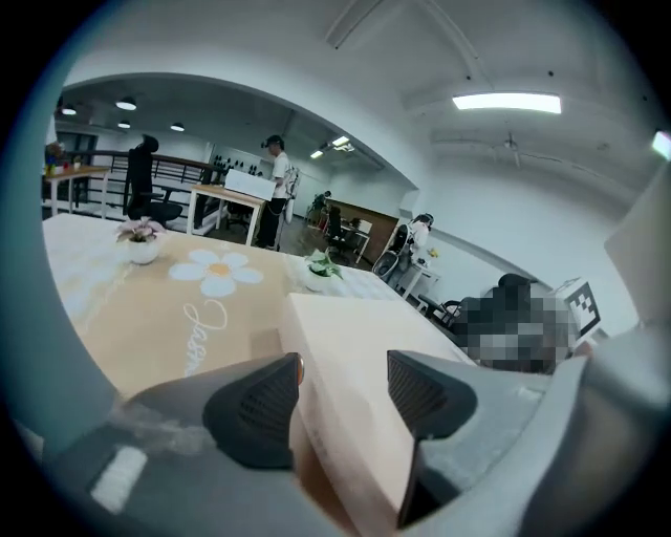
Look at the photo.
Prompt: What is the distance between the camera and pixel [303, 253] (centimetres)? Reply in plain English.
Response: It's about 294 cm away.

Prompt: What is the distance between the camera and pixel [392, 222] (centimetres)? Reply in plain English.
Response: It's about 351 cm away.

Prompt: What is the distance between the camera and pixel [302, 158] (centimetres)? Reply in plain English.
Response: It's about 458 cm away.

Prompt: What is the distance between the camera and pixel [265, 244] (centimetres)? Reply in plain English.
Response: It's about 222 cm away.

Prompt: What is the distance between the camera and pixel [468, 210] (centimetres)? Reply in plain English.
Response: It's about 211 cm away.

